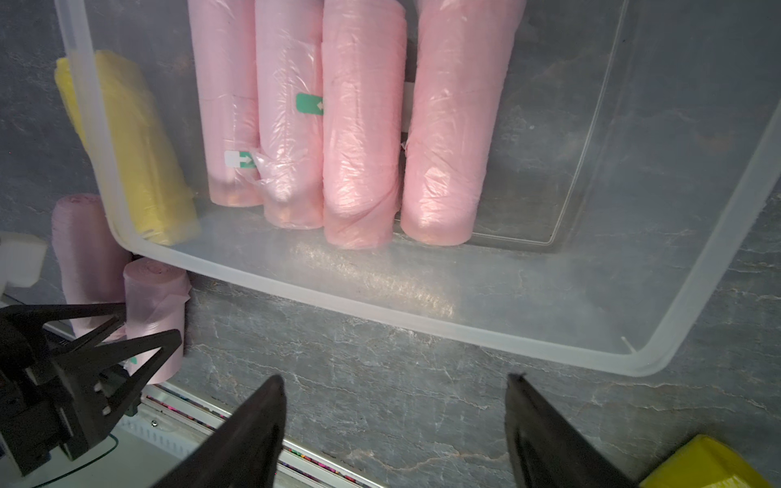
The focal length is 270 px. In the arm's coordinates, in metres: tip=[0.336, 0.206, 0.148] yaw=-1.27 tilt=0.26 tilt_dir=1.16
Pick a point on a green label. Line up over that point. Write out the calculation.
Green label: at (307, 102)
Going straight down, the gripper lands at: (427, 253)
Error right in the image ~ -0.071 m
Error up in the image ~ 0.101 m
Image right, in the arm's axes = (cos(yaw), sin(yaw)) = (cos(-1.27), sin(-1.27)) = (0.296, -0.955)
Image up, in the arm's axes = (-sin(yaw), cos(yaw)) = (0.955, 0.296)
Move = error right * image right + error up * image up = -0.071 * (0.296, -0.955) + 0.101 * (0.955, 0.296) = (0.075, 0.098) m
New position = tip + move = (0.336, 0.206) + (0.075, 0.098) = (0.411, 0.304) m
Distance to move = sqrt(0.075**2 + 0.098**2) = 0.123 m
Lined up before moving (within 0.02 m)? 0.123 >= 0.02, so no
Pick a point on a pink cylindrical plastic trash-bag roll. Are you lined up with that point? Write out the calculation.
Pink cylindrical plastic trash-bag roll: at (93, 260)
Going straight down, the gripper lands at: (427, 253)
Error right in the image ~ -0.305 m
Error up in the image ~ -0.017 m
Image right, in the arm's axes = (cos(yaw), sin(yaw)) = (cos(-1.27), sin(-1.27)) = (0.296, -0.955)
Image up, in the arm's axes = (-sin(yaw), cos(yaw)) = (0.955, 0.296)
Move = error right * image right + error up * image up = -0.305 * (0.296, -0.955) + (-0.017) * (0.955, 0.296) = (-0.107, 0.286) m
New position = tip + move = (0.336, 0.206) + (-0.107, 0.286) = (0.229, 0.492) m
Distance to move = sqrt((-0.107)**2 + 0.286**2) = 0.305 m
Lined up (within 0.02 m)? 0.305 >= 0.02, so no
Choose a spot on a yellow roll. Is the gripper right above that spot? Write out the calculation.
Yellow roll: at (164, 217)
Going straight down, the gripper lands at: (427, 253)
Error right in the image ~ -0.207 m
Error up in the image ~ 0.027 m
Image right, in the arm's axes = (cos(yaw), sin(yaw)) = (cos(-1.27), sin(-1.27)) = (0.296, -0.955)
Image up, in the arm's axes = (-sin(yaw), cos(yaw)) = (0.955, 0.296)
Move = error right * image right + error up * image up = -0.207 * (0.296, -0.955) + 0.027 * (0.955, 0.296) = (-0.035, 0.206) m
New position = tip + move = (0.336, 0.206) + (-0.035, 0.206) = (0.301, 0.412) m
Distance to move = sqrt((-0.035)**2 + 0.206**2) = 0.209 m
Lined up (within 0.02 m)? 0.209 >= 0.02, so no
